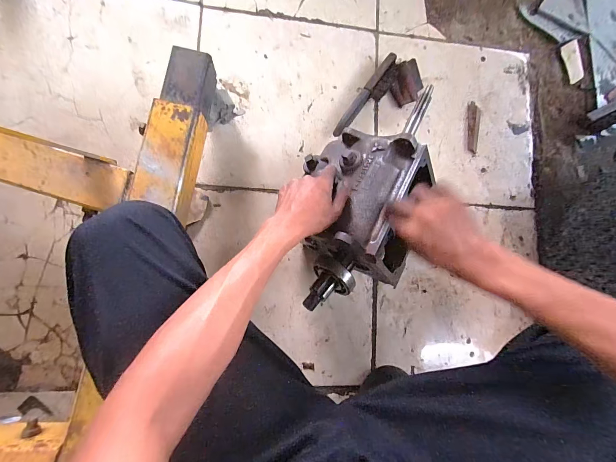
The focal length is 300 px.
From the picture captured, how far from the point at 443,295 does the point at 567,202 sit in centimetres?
34.2

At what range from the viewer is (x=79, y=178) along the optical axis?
450 mm

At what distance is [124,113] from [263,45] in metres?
0.332

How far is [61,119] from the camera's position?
0.599 meters

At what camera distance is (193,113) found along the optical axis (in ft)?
1.556

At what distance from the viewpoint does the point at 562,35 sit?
0.769 metres

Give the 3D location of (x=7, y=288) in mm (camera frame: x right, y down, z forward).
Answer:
(-558, 107, 564)

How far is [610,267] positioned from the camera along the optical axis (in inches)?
20.89

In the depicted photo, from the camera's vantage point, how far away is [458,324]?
26.52 inches

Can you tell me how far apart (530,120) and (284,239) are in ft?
2.406

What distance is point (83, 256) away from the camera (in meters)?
0.317

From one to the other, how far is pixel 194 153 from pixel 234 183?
0.154m

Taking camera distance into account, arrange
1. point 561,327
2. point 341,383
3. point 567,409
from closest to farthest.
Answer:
1. point 561,327
2. point 567,409
3. point 341,383

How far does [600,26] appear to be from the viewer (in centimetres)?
80.1

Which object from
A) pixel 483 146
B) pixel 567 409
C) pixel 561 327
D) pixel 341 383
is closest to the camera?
pixel 561 327

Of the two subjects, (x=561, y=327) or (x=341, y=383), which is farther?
(x=341, y=383)

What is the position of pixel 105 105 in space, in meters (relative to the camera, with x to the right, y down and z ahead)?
(-0.411, -0.255, 0.619)

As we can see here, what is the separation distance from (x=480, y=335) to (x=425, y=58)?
25.83 inches

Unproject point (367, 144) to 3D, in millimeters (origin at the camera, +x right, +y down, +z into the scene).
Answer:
(97, -142, 498)

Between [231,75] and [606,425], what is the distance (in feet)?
2.672

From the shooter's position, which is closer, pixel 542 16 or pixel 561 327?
pixel 561 327

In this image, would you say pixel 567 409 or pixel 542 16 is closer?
pixel 567 409

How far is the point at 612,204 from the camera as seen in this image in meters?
0.592
